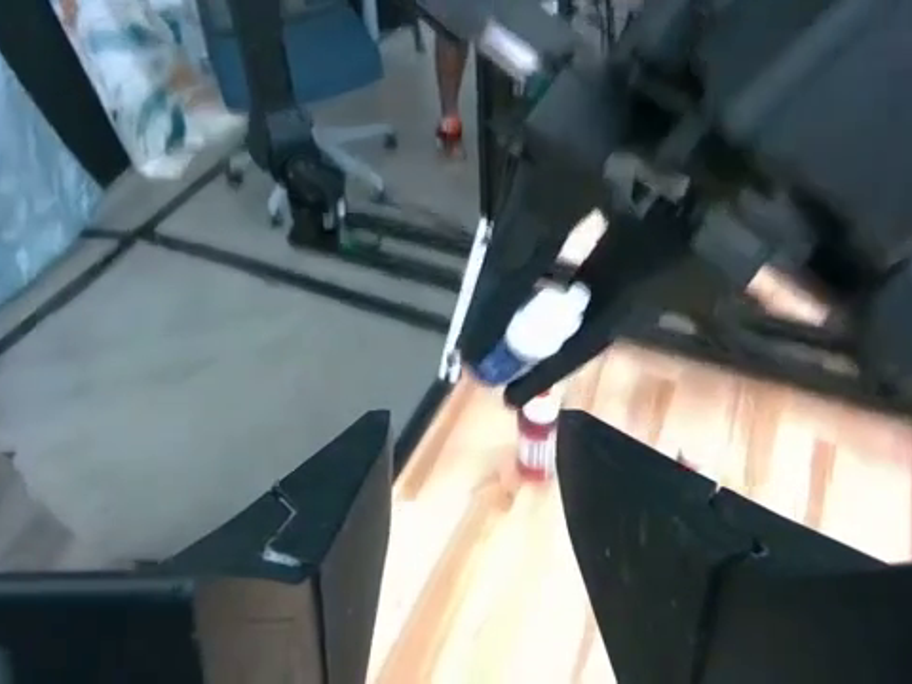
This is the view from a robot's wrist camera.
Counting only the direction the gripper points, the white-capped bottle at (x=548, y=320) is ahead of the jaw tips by 72 mm.
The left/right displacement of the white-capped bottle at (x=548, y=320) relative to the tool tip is 24 mm to the right.
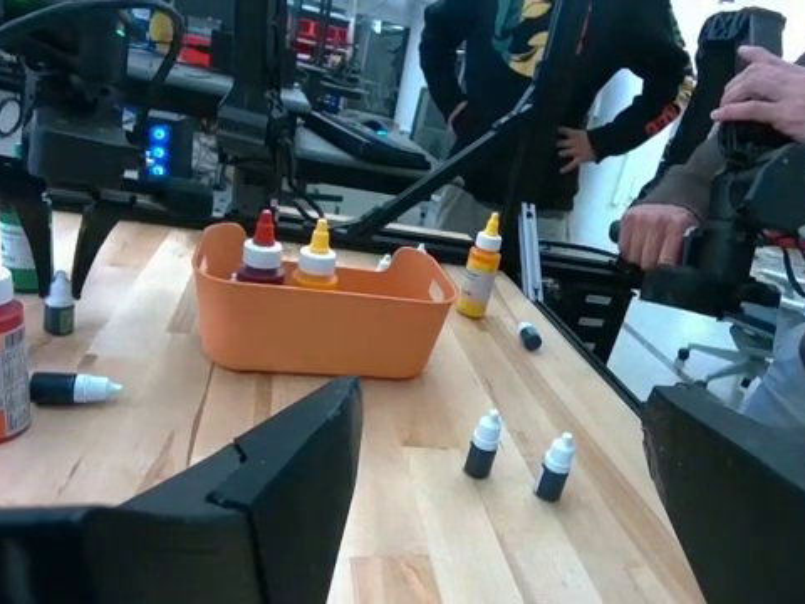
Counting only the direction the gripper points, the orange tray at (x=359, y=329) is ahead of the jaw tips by 305 mm.
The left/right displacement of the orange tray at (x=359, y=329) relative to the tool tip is 91 mm to the left.
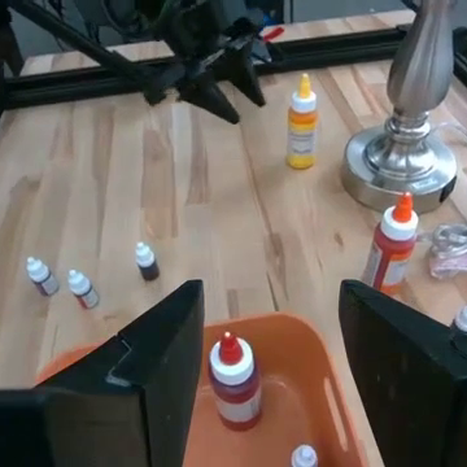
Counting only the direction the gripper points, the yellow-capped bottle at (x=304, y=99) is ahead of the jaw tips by 396 mm.
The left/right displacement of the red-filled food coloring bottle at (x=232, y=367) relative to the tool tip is 16 mm to the left.
